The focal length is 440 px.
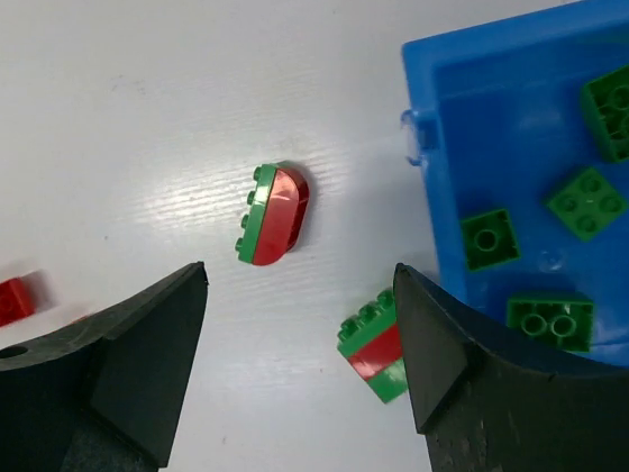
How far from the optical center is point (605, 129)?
0.23 metres

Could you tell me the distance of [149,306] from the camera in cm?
10.4

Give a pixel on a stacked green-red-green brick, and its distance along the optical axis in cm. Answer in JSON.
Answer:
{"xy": [376, 348], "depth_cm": 27.6}

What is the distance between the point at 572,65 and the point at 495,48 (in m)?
0.10

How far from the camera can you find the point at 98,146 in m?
0.32

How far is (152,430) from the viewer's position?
104mm

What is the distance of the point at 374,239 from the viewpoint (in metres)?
0.29

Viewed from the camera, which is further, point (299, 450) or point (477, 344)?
point (299, 450)

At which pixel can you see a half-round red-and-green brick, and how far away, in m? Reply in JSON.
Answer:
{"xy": [272, 214], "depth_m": 0.272}

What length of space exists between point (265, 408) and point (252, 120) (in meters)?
0.21

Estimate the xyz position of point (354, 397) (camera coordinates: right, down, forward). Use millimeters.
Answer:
(28, 114, 317)

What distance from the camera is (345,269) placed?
30.2cm

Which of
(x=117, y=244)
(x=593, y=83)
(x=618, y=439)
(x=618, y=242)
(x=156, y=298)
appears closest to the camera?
(x=618, y=439)

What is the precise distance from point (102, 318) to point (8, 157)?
31.4 centimetres

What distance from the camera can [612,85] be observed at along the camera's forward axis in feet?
0.76

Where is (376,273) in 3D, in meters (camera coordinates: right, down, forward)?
(0.042, 0.025, 0.298)

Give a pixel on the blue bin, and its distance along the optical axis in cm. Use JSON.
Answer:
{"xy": [508, 26], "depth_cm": 16.0}

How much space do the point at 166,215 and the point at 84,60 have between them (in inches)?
4.95

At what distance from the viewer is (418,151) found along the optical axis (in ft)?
0.57

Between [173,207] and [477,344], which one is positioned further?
[173,207]
